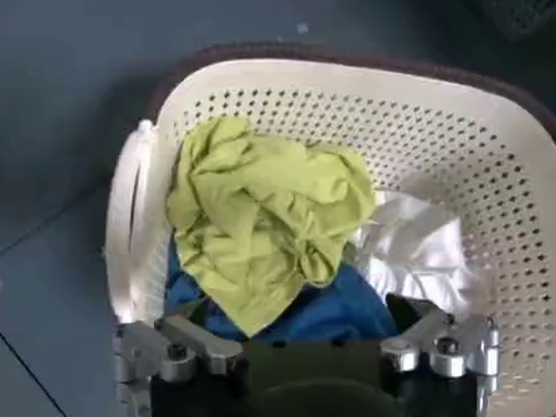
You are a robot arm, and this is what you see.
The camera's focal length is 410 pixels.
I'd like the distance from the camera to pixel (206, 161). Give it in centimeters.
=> 38
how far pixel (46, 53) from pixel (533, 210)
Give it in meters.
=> 0.57
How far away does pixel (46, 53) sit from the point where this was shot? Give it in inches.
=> 19
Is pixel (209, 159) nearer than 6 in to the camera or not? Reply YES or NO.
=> NO
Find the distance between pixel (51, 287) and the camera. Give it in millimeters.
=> 420
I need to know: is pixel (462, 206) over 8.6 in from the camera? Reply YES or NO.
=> YES
